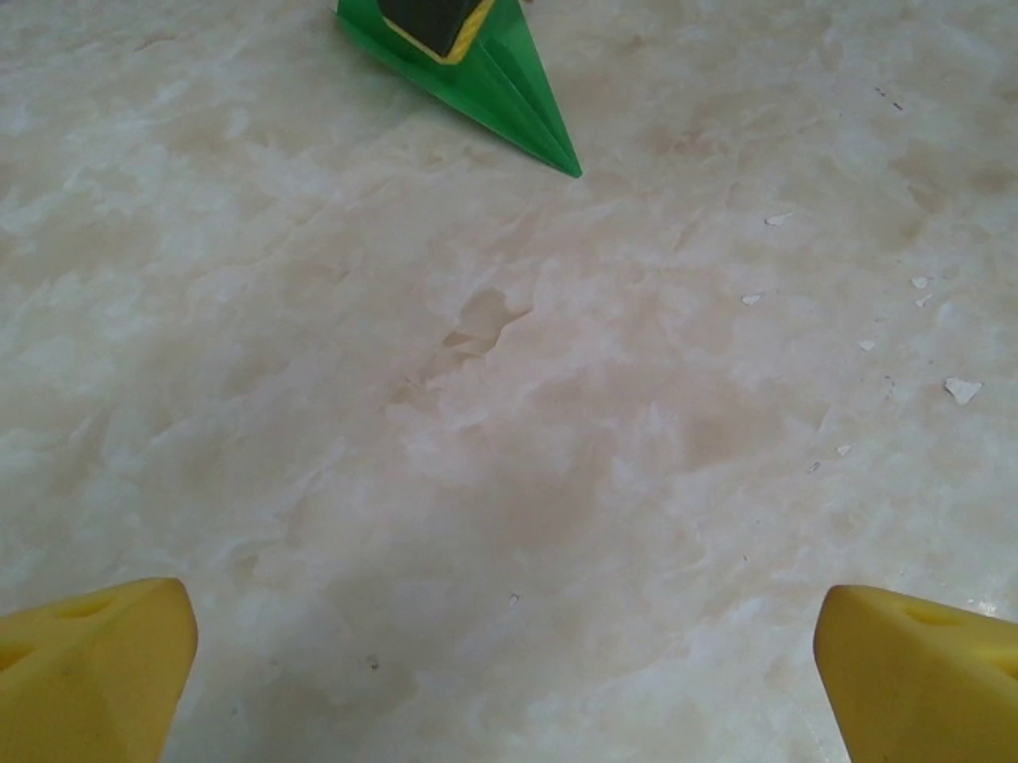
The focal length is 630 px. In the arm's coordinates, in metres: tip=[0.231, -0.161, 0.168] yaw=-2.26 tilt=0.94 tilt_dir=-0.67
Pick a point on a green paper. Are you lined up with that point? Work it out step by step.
Green paper: pixel (500, 86)
Spot straight below the gripper: (514, 676)
Gap right in the picture: about -0.004 m
Gap up in the picture: about 0.287 m
Picture right, in the arm's axes = (cos(yaw), sin(yaw)) = (cos(-2.26), sin(-2.26)) = (-0.636, -0.772)
Picture up, in the arm's axes = (-sin(yaw), cos(yaw)) = (0.772, -0.636)
Move = gap right * picture right + gap up * picture up = -0.004 * (-0.636, -0.772) + 0.287 * (0.772, -0.636) = (0.224, -0.179) m
Target = tip + move = (0.231, -0.161) + (0.224, -0.179) = (0.455, -0.340) m
Length of the move = sqrt(0.224^2 + (-0.179)^2) = 0.287 m
Lined up (within 0.02 m)? 0.287 >= 0.02, so no
